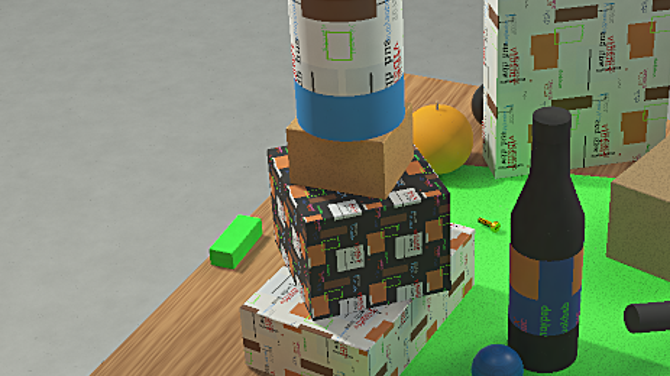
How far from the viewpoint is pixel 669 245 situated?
1.123 metres

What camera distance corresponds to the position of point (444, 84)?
1510 millimetres

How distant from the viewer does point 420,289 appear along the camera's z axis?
103.4 centimetres

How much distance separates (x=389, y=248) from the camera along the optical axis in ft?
3.289

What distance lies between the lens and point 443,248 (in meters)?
1.019

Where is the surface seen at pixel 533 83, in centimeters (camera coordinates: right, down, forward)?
(20.3, -10.8, 125.9)

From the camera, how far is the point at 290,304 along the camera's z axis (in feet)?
3.409

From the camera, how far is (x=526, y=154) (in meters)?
1.302

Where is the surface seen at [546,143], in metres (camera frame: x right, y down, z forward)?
(0.163, -0.034, 0.946)

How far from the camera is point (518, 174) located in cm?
131.4

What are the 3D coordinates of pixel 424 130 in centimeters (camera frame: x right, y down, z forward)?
(9.4, -6.0, 128.7)

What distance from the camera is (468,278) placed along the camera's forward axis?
3.727 ft

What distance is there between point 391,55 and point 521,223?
0.563ft
